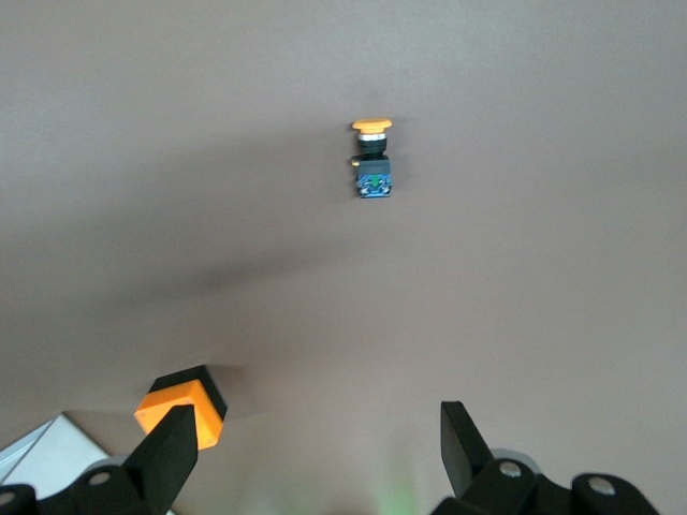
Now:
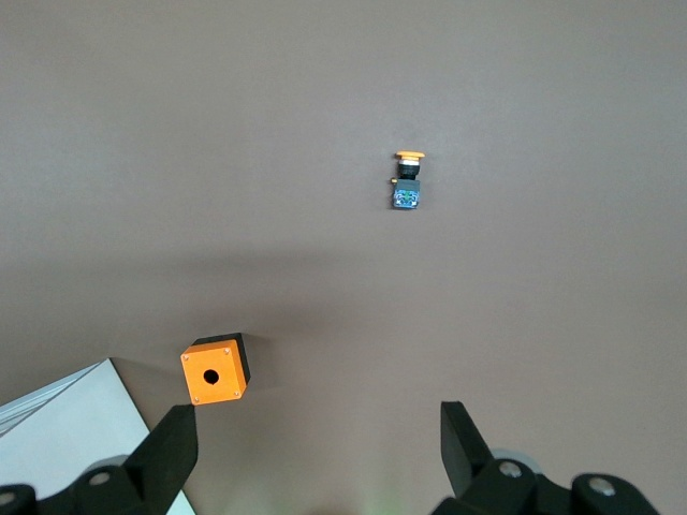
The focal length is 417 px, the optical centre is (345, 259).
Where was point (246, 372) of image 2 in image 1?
[219, 408]
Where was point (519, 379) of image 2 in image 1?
[535, 365]
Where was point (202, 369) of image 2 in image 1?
hidden
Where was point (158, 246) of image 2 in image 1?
[78, 285]
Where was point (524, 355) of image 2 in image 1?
[540, 340]
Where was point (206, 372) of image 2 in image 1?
hidden
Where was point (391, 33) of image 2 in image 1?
out of view
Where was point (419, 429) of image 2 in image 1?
[426, 431]
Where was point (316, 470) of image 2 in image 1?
[320, 483]
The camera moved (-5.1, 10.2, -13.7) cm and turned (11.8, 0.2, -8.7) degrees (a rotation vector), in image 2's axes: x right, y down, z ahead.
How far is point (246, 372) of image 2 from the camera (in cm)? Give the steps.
Same point in image 1: (219, 408)
Lens distortion: small
With the camera's turn undone = (219, 408) rotated by (-11.8, -0.2, 8.7) degrees = (175, 490)
Shift in y = 490 - 372 = 118 px
Pixels from centre = 490 - 259 = 231 px
Depth = (focal length * move down - pixels from centre * move ahead) / shift = (417 * 10.2 - 231 * (-13.7)) / 118 = (4253.4 - (-3164.7)) / 118 = 7418.1 / 118 = 62.9 cm
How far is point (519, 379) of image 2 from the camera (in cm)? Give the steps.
Same point in image 1: (535, 365)
Lens distortion: small
With the camera's turn undone = (535, 365) rotated by (-11.8, -0.2, 8.7) degrees = (523, 493)
Shift in y = 493 - 379 = 114 px
Pixels from centre = 493 - 259 = 234 px
Depth = (focal length * move down - pixels from centre * move ahead) / shift = (417 * 10.2 - 234 * (-13.7)) / 114 = (4253.4 - (-3205.8)) / 114 = 7459.2 / 114 = 65.4 cm
